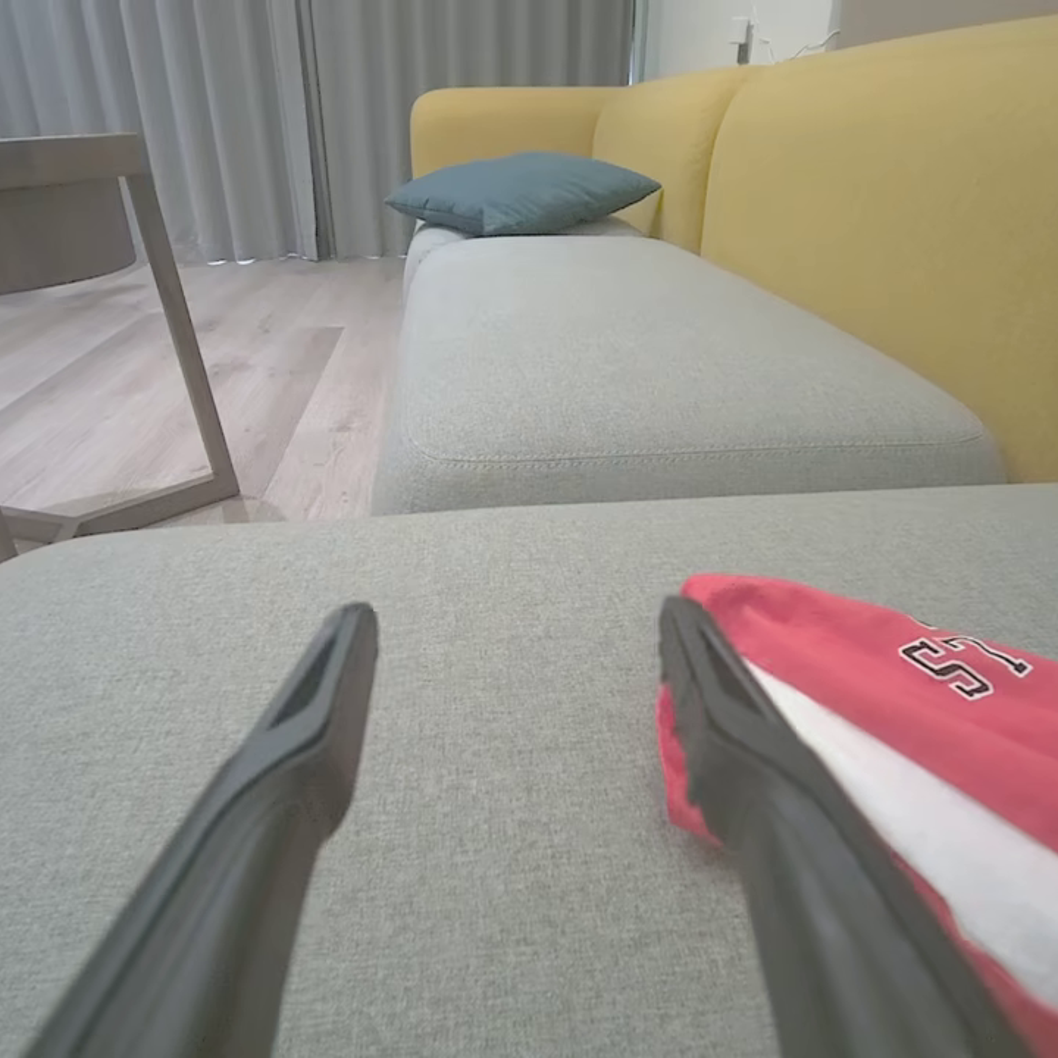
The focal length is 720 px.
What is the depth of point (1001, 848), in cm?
16.9
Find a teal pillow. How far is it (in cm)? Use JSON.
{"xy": [537, 193], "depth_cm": 154.3}
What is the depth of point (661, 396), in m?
0.64
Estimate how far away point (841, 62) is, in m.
1.03
